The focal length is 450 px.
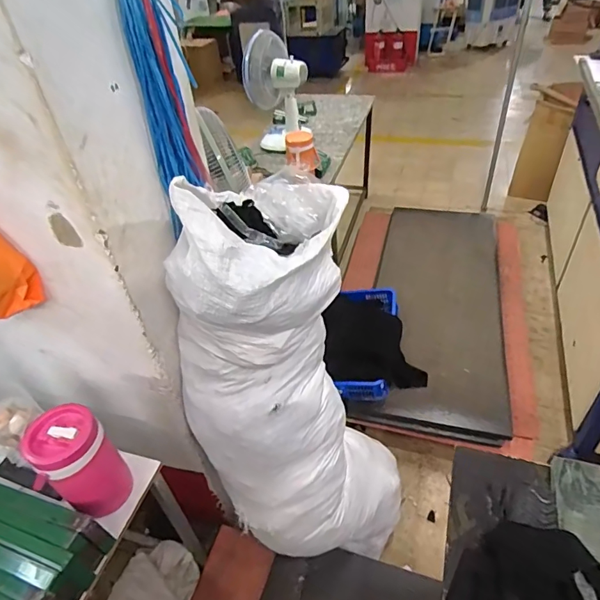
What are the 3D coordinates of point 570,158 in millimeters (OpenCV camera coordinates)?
(1453, -756, 2408)

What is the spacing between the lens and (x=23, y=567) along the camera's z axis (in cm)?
82.8

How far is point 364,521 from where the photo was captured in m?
1.402

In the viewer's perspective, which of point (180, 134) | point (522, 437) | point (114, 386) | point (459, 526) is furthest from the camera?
point (522, 437)

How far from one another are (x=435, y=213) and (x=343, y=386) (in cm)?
145.2

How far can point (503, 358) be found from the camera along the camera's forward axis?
1.963 m

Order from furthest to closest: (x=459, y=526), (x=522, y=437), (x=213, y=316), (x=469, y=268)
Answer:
1. (x=469, y=268)
2. (x=522, y=437)
3. (x=213, y=316)
4. (x=459, y=526)

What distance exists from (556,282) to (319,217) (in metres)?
1.819

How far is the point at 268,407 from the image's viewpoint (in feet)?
3.555

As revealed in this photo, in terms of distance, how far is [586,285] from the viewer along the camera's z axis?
1824 millimetres

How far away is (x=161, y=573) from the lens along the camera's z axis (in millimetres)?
1423

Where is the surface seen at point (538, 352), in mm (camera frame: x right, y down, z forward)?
(1162, 253, 2184)

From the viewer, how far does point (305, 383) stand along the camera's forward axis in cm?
112.8

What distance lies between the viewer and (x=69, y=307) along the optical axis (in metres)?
1.066

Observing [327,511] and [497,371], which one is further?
[497,371]

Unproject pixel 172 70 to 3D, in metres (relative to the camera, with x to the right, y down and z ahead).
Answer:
(-0.257, -0.462, 0.903)

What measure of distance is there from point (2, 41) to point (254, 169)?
5.166 feet

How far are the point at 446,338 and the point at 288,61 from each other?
1450 millimetres

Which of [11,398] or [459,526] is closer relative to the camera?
[459,526]

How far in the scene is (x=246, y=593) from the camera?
141.0 centimetres

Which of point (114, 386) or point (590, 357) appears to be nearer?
point (114, 386)

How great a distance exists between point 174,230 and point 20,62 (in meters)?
0.488

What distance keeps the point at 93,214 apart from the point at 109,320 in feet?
1.014
